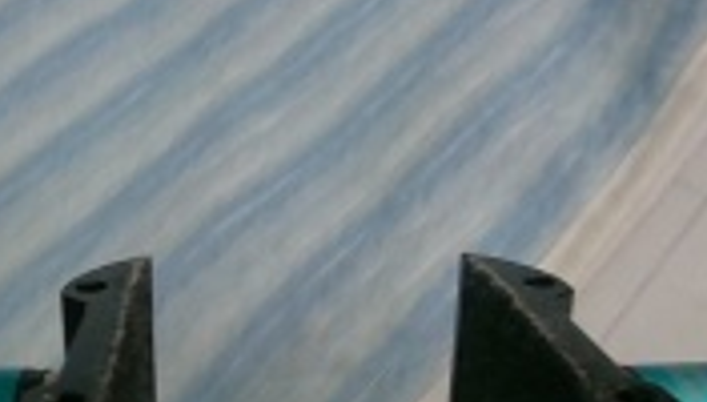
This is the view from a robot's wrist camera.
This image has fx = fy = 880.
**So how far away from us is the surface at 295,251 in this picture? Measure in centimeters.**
Around 15.7 cm.

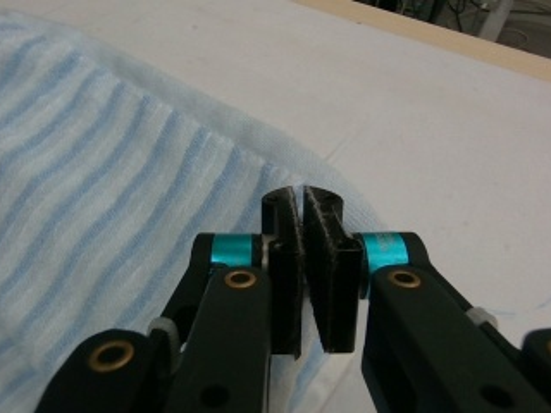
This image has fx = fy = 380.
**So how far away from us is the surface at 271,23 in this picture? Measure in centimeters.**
Around 33.9 cm.

